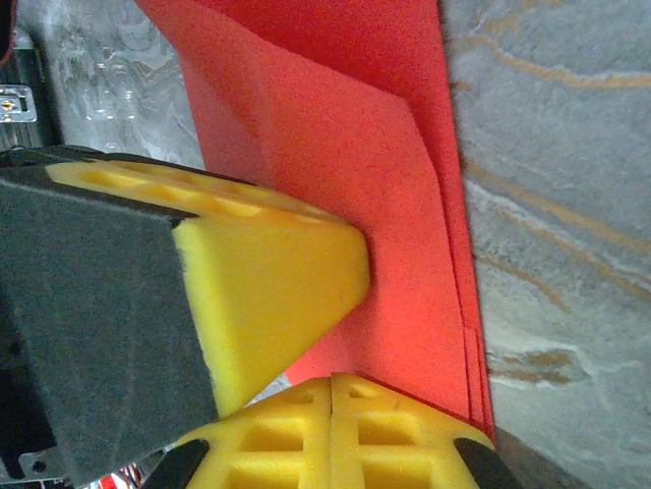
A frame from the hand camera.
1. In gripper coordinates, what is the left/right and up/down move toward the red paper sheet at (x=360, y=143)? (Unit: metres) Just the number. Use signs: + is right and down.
(0.006, -0.057)
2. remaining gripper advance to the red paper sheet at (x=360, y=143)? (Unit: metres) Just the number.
0.009
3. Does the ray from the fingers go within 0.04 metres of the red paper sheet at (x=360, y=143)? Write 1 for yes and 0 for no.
0
